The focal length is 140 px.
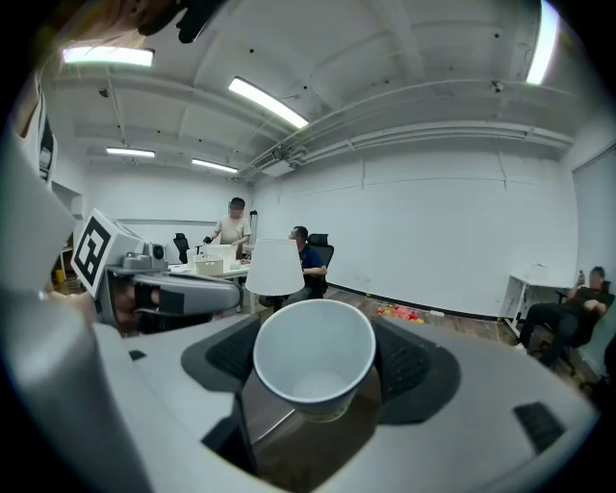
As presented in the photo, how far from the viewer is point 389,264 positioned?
236.7cm

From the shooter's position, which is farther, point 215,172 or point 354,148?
point 215,172

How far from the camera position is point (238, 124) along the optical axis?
2359 mm

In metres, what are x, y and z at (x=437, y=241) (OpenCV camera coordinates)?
(1.898, -0.084, 1.862)

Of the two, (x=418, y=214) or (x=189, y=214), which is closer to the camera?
(x=418, y=214)

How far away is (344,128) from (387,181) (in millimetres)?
1463

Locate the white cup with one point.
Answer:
(313, 362)

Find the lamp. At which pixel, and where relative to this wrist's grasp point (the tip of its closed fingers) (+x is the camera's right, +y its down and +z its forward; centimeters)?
(273, 268), offset (-12.1, 1.4, 33.4)

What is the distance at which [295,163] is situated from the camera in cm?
333.4

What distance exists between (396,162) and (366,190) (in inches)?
29.61

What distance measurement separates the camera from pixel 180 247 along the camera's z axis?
9.831 ft

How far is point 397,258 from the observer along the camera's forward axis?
7.456 feet

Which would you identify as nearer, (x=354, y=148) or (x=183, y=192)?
(x=354, y=148)

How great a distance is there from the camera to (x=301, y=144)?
2.794 m

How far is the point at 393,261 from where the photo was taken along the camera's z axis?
2.321 meters

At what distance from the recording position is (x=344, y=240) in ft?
9.517

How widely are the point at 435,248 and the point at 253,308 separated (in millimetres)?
2678

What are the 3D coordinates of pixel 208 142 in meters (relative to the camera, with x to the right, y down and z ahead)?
(-2.688, -2.643, 2.710)

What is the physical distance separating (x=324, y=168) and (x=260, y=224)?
9.614 ft
